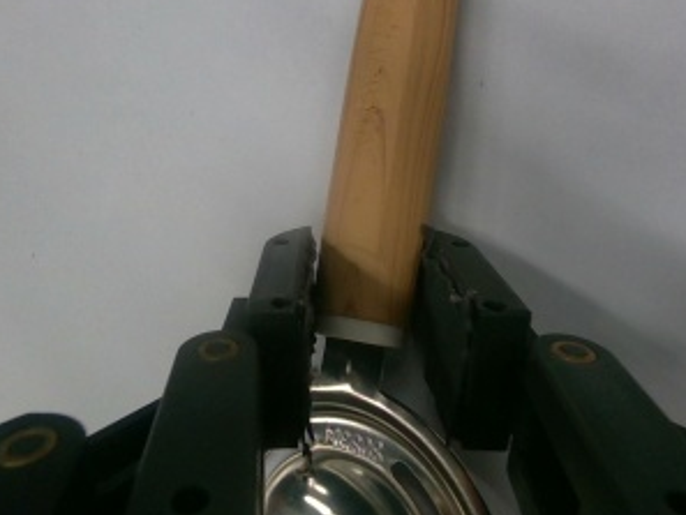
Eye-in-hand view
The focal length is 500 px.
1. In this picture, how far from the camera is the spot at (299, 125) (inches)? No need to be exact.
Roughly 5 inches from the viewpoint.
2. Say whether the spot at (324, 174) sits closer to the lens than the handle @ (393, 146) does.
no
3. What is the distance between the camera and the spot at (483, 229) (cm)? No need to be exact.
It's 11 centimeters away.
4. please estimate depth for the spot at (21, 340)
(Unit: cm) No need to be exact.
Looks like 14 centimeters.
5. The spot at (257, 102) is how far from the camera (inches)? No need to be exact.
That's 5 inches.
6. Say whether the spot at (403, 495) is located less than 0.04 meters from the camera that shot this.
no
